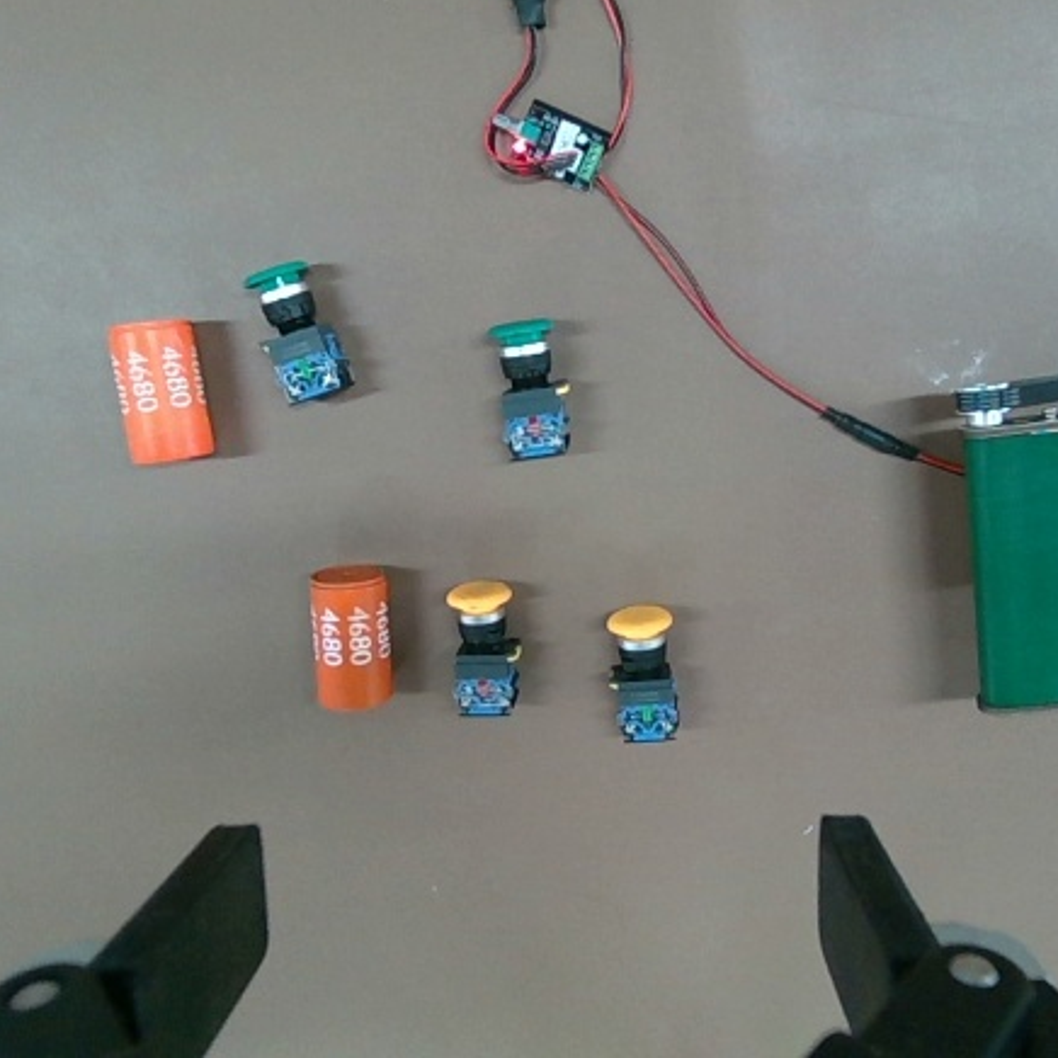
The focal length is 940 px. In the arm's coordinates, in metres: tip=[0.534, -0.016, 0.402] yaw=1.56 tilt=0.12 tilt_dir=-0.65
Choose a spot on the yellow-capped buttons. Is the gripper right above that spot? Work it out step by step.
Yellow-capped buttons: at (481, 649)
Going straight down, the gripper lands at: (637, 465)
Error right in the picture ≈ -0.095 m
Error up in the picture ≈ -0.108 m
Picture right, in the arm's axes = (cos(yaw), sin(yaw)) = (cos(1.56), sin(1.56)) = (0.011, 1.000)
Picture up, in the arm's axes = (-sin(yaw), cos(yaw)) = (-1.000, 0.011)
Move = error right · picture right + error up · picture up = -0.095 · (0.011, 1.000) + (-0.108) · (-1.000, 0.011) = (0.107, -0.096) m
New position = tip + move = (0.534, -0.016) + (0.107, -0.096) = (0.641, -0.112) m
Length of the move = √(0.107² + (-0.096)²) = 0.144 m
Lined up (within 0.02 m)? 0.144 ≥ 0.02, so no
